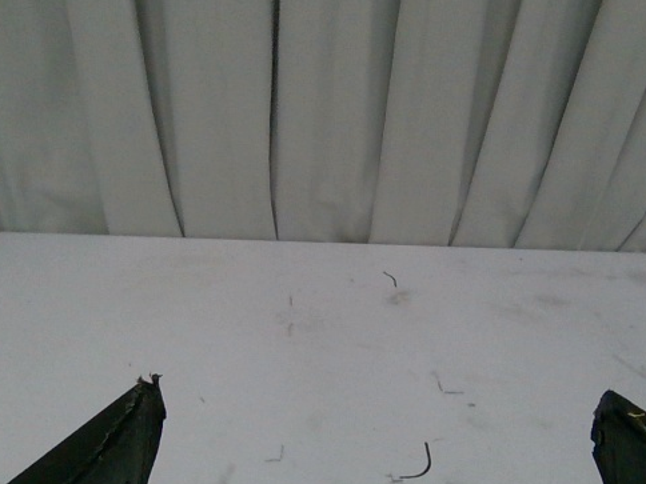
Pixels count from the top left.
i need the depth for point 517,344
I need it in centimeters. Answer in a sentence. The distance from the camera to point 517,344 is 52.4 centimeters.
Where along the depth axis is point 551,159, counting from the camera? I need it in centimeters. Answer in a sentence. Looking through the camera, point 551,159 is about 61.2 centimeters away.
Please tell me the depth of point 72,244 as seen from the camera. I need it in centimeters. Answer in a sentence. The depth of point 72,244 is 66.5 centimeters.
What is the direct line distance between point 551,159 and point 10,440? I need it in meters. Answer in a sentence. A straight line from point 551,159 to point 10,440 would be 0.597 meters long.
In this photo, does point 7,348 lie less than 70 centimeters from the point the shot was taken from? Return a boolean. True
